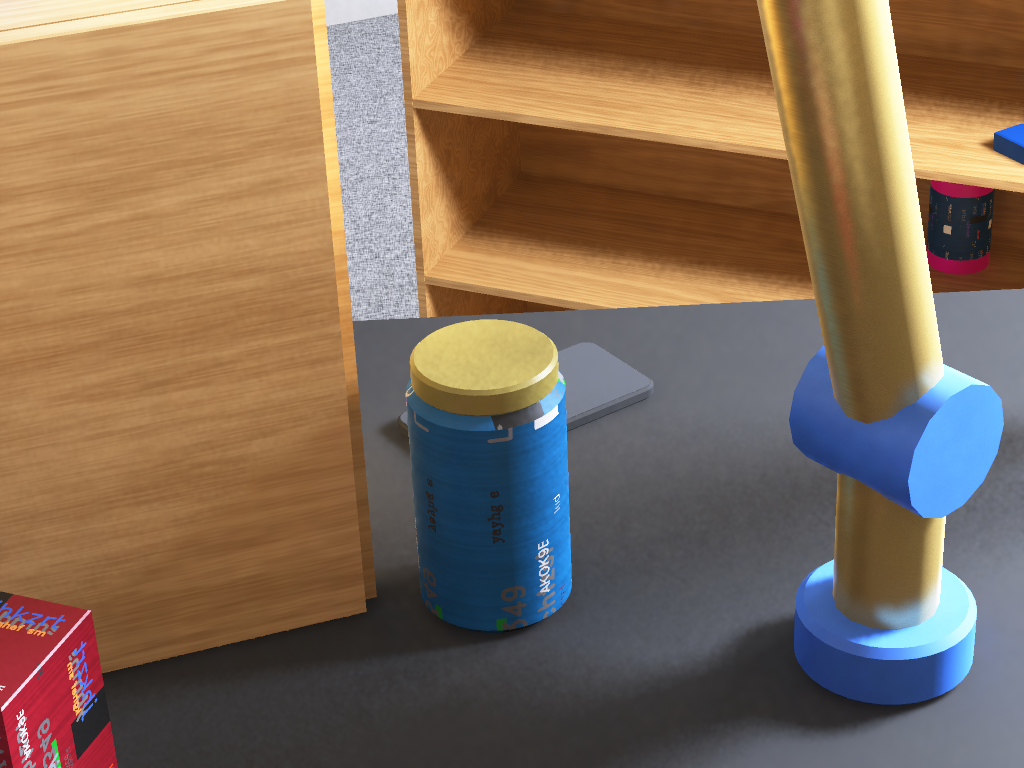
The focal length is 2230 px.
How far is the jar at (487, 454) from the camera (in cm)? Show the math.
Real size ≈ 15.9 cm
Edge pixels: (483, 320), (493, 632)
Apparent size = sqrt((493 - 483)^2 + (632 - 320)^2) = 312 px
Distance = focal length * real size / apparent size = 2230 * 15.9 / 312 = 113.6 cm
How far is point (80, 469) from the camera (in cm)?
106.3
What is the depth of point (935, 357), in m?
1.003
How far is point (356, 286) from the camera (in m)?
2.978
